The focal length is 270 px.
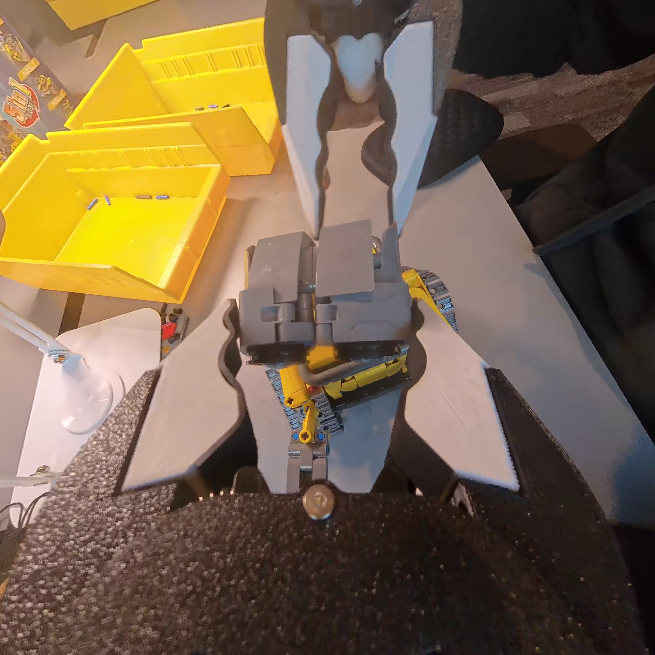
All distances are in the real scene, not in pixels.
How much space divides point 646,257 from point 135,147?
0.57 meters

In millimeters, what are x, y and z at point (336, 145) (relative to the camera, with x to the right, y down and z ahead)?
(14, -282, 426)

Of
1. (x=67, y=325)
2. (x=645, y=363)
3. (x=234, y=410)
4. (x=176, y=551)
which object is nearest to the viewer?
(x=176, y=551)

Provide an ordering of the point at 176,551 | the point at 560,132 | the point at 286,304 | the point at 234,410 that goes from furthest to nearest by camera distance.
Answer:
1. the point at 560,132
2. the point at 286,304
3. the point at 234,410
4. the point at 176,551

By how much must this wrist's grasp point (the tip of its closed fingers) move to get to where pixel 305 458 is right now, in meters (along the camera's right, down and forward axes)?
(-0.013, 0.094, 0.015)

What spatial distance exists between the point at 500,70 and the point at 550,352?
0.954 feet

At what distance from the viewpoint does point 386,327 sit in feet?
0.36

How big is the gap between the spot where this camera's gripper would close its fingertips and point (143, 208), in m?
0.46

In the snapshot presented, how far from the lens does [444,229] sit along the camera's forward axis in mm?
332

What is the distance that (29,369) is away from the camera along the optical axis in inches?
14.24

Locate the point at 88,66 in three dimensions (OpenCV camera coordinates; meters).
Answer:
(-0.486, -0.530, 0.558)

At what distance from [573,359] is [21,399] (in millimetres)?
621

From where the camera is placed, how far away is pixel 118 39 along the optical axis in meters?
0.60

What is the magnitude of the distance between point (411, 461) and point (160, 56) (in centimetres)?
70.5

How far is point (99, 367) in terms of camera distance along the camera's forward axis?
337 millimetres

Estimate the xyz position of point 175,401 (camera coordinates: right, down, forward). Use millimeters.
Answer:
(-43, 21, 77)

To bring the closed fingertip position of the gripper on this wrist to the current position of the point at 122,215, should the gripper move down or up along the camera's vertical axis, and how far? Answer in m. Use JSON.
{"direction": "up", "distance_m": 0.169}

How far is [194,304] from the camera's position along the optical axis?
0.36 metres

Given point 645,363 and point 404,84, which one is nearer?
point 404,84

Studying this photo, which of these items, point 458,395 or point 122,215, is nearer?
point 458,395

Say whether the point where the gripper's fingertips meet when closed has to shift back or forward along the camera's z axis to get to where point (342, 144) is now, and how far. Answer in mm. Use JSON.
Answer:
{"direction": "forward", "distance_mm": 272}

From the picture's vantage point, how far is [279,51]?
5.82 inches

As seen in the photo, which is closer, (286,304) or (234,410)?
(234,410)

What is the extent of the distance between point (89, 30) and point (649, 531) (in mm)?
1238

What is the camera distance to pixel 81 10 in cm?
62.6

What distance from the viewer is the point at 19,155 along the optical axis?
387mm

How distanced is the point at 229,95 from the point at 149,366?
50.2 cm
